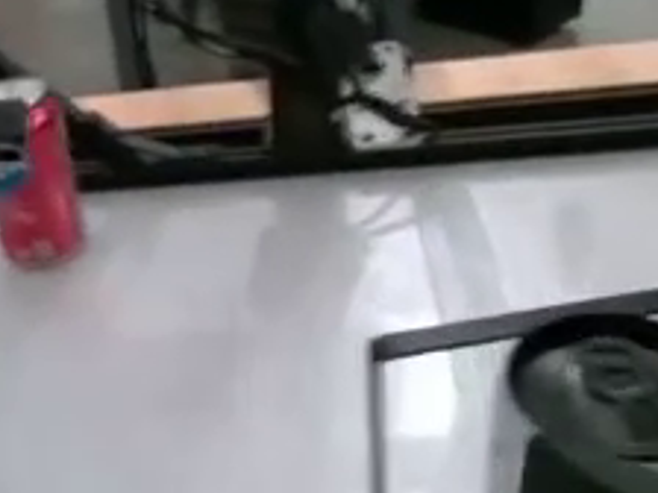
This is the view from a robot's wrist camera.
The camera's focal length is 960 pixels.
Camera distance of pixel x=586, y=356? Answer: 27.5 centimetres.
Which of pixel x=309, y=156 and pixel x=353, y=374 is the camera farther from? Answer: Pixel x=309, y=156.
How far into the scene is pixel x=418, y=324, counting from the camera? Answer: 61.0 centimetres.
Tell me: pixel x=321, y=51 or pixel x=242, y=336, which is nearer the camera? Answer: Pixel x=242, y=336.
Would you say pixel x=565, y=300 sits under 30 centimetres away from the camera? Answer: No.
